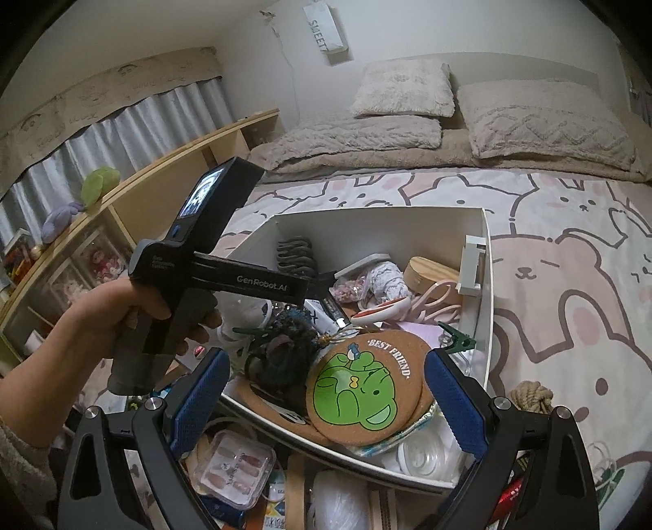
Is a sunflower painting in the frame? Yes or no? No.
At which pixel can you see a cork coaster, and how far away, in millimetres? <362, 391>, 176 millimeters
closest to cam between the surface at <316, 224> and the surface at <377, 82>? surface at <316, 224>
